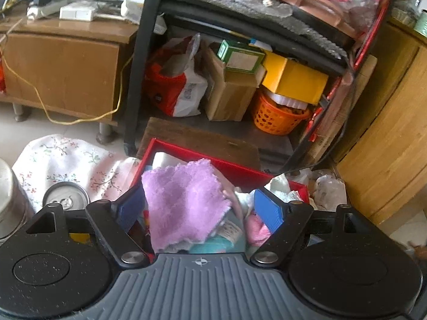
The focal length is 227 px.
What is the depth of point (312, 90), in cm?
63.8
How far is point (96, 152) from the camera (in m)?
0.37
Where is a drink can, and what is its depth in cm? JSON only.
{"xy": [65, 199], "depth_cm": 19.2}
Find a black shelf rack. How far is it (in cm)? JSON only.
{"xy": [141, 55], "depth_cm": 49.8}
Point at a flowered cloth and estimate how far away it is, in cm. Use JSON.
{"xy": [62, 155], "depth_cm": 33.9}
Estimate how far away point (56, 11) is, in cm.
48.0
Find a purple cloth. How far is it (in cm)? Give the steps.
Pixel: (183, 200)
Edges: (148, 213), (226, 197)
Size in the image = sqrt((226 - 148)^2 + (213 - 197)^2) = 80 px
Real size ≈ 9.2 cm
Depth = focal length * real size / size in the image = 227 * 9.2 / 80 = 26.1 cm
